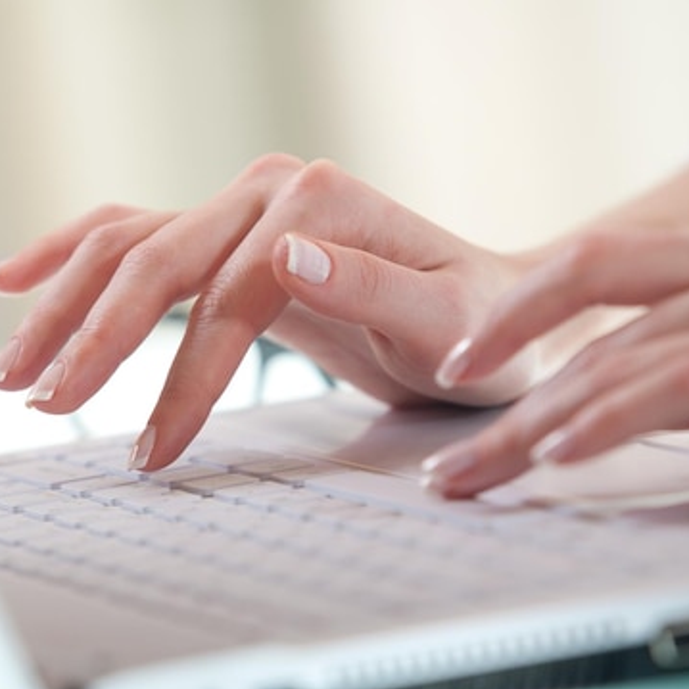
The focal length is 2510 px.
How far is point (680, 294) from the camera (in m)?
0.687
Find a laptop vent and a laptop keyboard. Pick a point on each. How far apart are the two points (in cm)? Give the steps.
Laptop vent: at (473, 657), depth ≈ 53.4 cm
Laptop keyboard: at (275, 538), depth ≈ 61.2 cm
Offset in the image plane ≈ 4.7 cm
Depth offset = 61.2 − 53.4 = 7.8 cm
Total distance = √(offset in the image plane² + depth offset²) = √(4.7² + 7.8²) = 9.1 cm
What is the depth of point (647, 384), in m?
0.641
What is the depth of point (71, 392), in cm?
79.2
